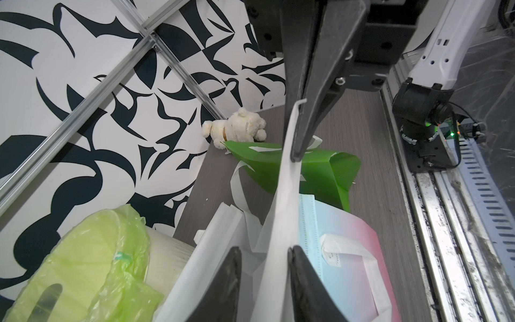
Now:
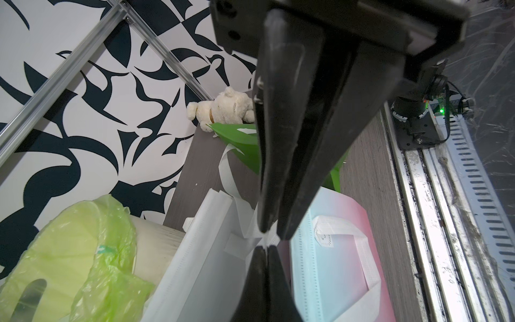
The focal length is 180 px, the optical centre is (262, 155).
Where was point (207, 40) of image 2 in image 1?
[223, 65]
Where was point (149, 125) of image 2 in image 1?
[166, 141]
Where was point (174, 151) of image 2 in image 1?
[187, 166]
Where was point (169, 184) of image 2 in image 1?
[181, 198]
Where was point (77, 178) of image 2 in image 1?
[99, 189]
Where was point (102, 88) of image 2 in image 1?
[128, 107]
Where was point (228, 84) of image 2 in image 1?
[241, 105]
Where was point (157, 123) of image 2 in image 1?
[174, 139]
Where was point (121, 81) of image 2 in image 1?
[145, 101]
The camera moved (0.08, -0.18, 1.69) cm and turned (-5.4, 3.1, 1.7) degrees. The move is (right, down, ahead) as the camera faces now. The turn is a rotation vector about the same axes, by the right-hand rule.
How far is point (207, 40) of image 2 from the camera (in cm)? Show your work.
Same point in image 1: (223, 65)
Lens distortion: small, but non-square pixels can throw off triangulation
Depth ≈ 69.7 cm
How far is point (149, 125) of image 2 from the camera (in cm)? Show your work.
Same point in image 1: (166, 141)
Lens distortion: small
With the camera's turn undone = (166, 141) rotated by (5.4, -3.1, -1.7) degrees = (151, 126)
Parallax in x = 151 − 149 = 2 px, too small to triangulate
Depth ≈ 67.7 cm
